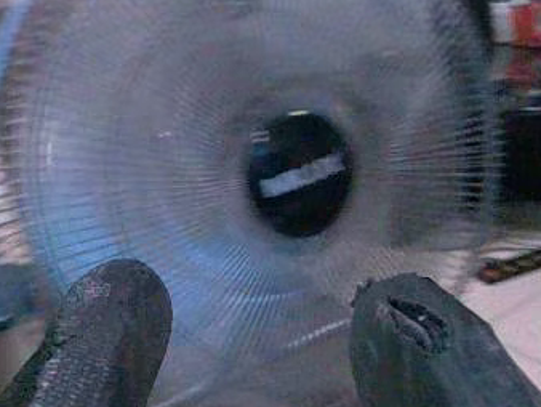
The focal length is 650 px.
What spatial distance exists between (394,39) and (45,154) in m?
0.275

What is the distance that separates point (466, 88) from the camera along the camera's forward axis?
21.13 inches

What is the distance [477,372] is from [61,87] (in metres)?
0.409

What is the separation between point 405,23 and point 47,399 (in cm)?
49.8

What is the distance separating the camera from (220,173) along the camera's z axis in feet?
1.567

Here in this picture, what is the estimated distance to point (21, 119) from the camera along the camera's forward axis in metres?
0.424

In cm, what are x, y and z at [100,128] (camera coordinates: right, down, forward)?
(-11.8, -5.1, 44.5)

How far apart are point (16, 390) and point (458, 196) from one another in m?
0.525

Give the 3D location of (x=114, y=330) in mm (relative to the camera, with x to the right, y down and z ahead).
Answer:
(-18, 15, 73)

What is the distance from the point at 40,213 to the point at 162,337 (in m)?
0.369

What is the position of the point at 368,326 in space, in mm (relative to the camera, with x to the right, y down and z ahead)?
(13, 17, 91)

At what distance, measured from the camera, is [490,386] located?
0.068 m

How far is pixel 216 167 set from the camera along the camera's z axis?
1.563ft

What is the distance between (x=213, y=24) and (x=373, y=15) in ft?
0.412

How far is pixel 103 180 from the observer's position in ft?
1.465

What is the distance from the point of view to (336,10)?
0.500m

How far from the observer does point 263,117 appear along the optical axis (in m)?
0.482

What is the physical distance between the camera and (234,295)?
498 millimetres
